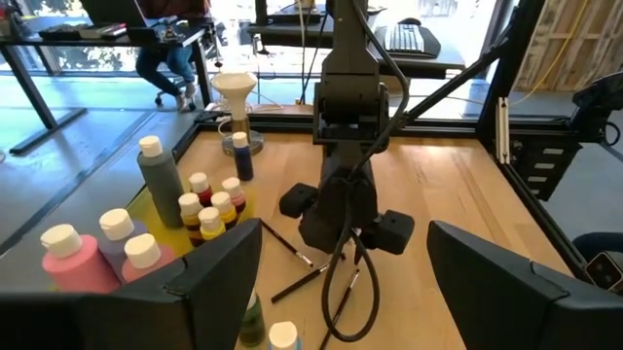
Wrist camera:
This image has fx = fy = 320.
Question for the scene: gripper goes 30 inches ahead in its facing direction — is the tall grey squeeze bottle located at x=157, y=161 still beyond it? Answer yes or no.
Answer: No
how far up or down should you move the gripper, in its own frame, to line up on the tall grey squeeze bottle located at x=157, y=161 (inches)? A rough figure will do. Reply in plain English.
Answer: It's 3 inches down.
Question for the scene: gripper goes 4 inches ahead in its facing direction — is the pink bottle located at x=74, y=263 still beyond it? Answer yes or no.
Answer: Yes
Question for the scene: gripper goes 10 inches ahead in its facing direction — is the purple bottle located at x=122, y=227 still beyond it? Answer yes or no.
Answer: No
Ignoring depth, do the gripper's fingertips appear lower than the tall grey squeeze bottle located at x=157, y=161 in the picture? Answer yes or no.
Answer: Yes.
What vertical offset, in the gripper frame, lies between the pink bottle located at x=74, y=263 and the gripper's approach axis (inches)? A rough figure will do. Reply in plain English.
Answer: Looks like 5 inches down.
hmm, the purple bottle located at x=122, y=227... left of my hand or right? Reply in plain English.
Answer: I'd say left.
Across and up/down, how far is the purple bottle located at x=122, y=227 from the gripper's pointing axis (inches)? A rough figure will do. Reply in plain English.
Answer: You'd move 8 inches left and 4 inches down.
